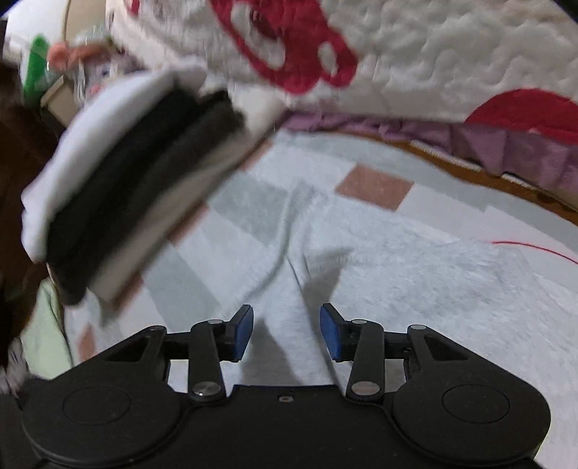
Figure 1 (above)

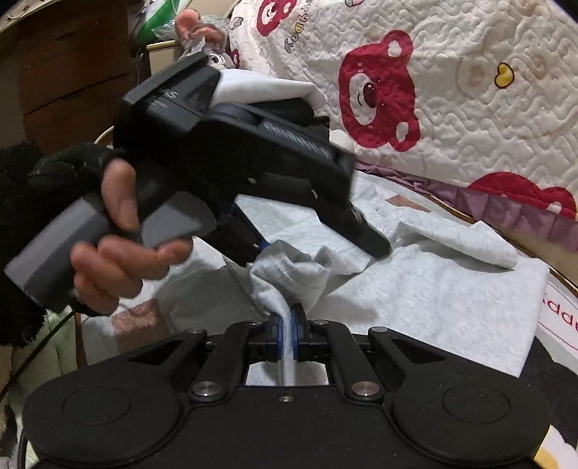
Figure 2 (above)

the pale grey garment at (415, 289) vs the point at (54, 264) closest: the point at (54, 264)
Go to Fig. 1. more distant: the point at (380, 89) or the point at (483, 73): the point at (380, 89)
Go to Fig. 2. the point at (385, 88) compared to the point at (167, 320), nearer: the point at (167, 320)
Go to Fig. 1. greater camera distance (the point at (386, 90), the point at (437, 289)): the point at (386, 90)
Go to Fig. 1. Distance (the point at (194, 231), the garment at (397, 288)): 250 millimetres
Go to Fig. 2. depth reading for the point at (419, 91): 362 millimetres
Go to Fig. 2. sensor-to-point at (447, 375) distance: 54 millimetres
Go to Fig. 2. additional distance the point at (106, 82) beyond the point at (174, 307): 242 millimetres
